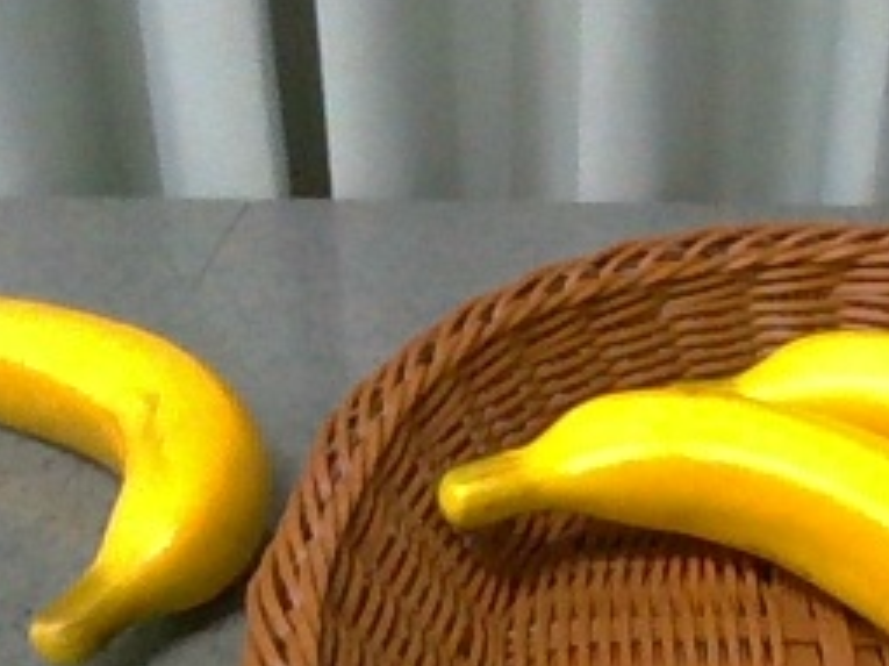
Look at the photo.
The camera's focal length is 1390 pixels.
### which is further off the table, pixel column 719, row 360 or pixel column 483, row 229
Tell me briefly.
The one that's higher is pixel column 719, row 360.

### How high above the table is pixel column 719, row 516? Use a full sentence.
Measured up from the table, pixel column 719, row 516 is at 3 centimetres.

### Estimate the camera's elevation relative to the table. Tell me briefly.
The camera is 23 centimetres above the table.

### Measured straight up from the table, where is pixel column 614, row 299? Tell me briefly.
Pixel column 614, row 299 is 6 centimetres above the table.

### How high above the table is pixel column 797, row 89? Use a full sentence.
Measured up from the table, pixel column 797, row 89 is at 4 centimetres.

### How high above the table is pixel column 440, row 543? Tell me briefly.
Pixel column 440, row 543 is 3 centimetres above the table.

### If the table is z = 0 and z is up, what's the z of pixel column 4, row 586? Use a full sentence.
Relative to the table, the height of pixel column 4, row 586 is 0 centimetres.

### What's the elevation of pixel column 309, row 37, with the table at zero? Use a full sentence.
Relative to the table, the height of pixel column 309, row 37 is 7 centimetres.

